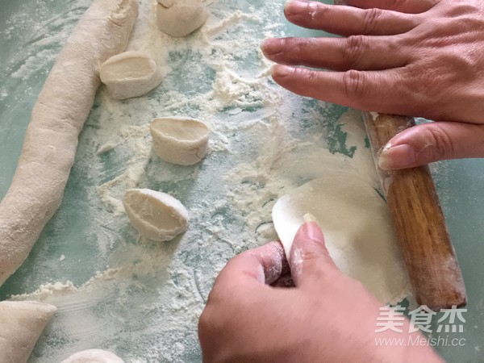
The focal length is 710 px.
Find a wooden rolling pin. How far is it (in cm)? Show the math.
Pixel: (418, 222)
Endpoints: (379, 114), (448, 307)
Apparent span = sqrt((448 - 379)^2 + (307 - 114)^2) = 205 px
Real span ≈ 11.5 cm
Distance from the camera = focal length * real span / apparent span = 710 * 11.5 / 205 = 39.8 cm
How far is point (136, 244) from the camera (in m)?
0.441
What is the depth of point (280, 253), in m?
0.408
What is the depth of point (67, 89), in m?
0.471
